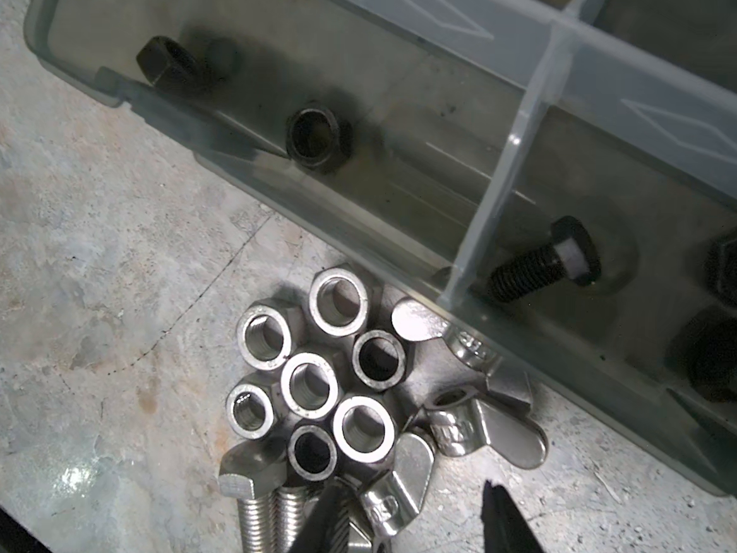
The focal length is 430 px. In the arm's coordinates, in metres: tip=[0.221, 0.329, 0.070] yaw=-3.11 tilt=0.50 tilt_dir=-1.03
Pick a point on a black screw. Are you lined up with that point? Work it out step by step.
Black screw: at (568, 259)
Going straight down, the gripper lands at: (442, 425)
Offset right in the image: about 0.038 m
Offset up in the image: about 0.051 m
Image right, in the arm's axes = (cos(yaw), sin(yaw)) = (cos(-3.11), sin(-3.11)) = (-1.000, -0.032)
Image up, in the arm's axes = (-sin(yaw), cos(yaw)) = (0.032, -1.000)
Move = offset right * image right + offset up * image up = 0.038 * (-1.000, -0.032) + 0.051 * (0.032, -1.000) = (-0.036, -0.052) m
Target = tip + move = (0.221, 0.329) + (-0.036, -0.052) = (0.185, 0.277) m
Length of the move = sqrt((-0.036)^2 + (-0.052)^2) = 0.063 m
Lined up (within 0.02 m)? 0.063 >= 0.02, so no
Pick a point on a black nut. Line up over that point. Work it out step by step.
Black nut: at (316, 133)
Going straight down, the gripper lands at: (442, 425)
Offset right in the image: about -0.046 m
Offset up in the image: about 0.093 m
Image right, in the arm's axes = (cos(yaw), sin(yaw)) = (cos(-3.11), sin(-3.11)) = (-1.000, -0.032)
Image up, in the arm's axes = (-sin(yaw), cos(yaw)) = (0.032, -1.000)
Move = offset right * image right + offset up * image up = -0.046 * (-1.000, -0.032) + 0.093 * (0.032, -1.000) = (0.049, -0.092) m
Target = tip + move = (0.221, 0.329) + (0.049, -0.092) = (0.270, 0.237) m
Length of the move = sqrt(0.049^2 + (-0.092)^2) = 0.104 m
Lined up already (within 0.02 m)? 0.104 >= 0.02, so no
